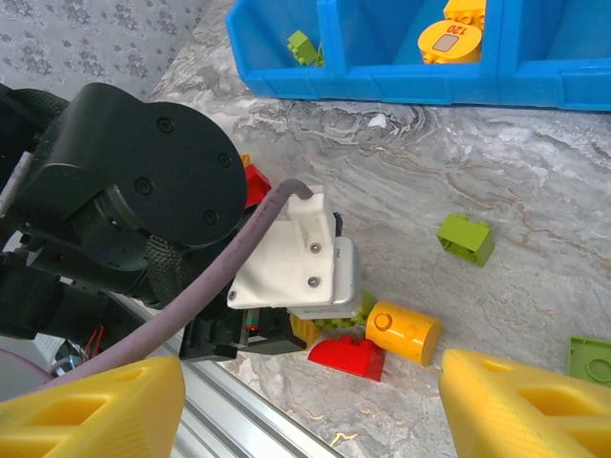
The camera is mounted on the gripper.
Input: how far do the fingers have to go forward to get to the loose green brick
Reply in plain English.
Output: Still 162 mm.
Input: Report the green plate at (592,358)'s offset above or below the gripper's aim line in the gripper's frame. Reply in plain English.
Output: You'd move 88 mm down.
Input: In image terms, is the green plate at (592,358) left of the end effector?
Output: no
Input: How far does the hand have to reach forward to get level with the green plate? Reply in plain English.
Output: 92 mm ahead.
